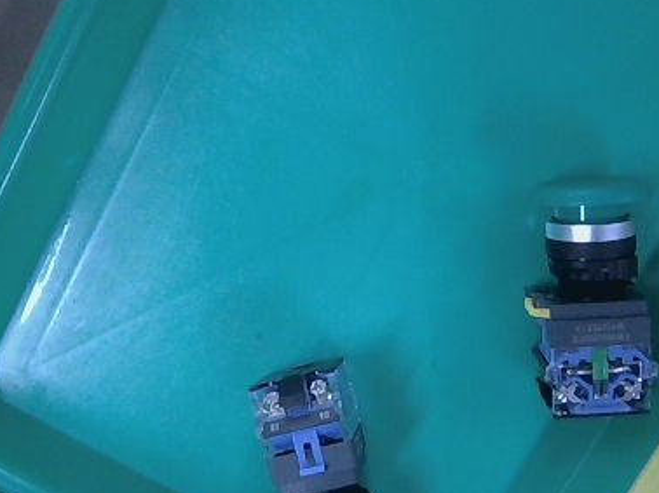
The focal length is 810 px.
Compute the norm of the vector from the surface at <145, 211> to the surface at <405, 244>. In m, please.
0.093 metres
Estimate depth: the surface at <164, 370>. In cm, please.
30.2 centimetres
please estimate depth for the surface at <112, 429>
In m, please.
0.306 metres
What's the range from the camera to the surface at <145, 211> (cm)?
29.6 centimetres
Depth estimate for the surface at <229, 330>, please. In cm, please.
29.9 centimetres
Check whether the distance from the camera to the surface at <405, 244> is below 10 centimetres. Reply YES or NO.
NO
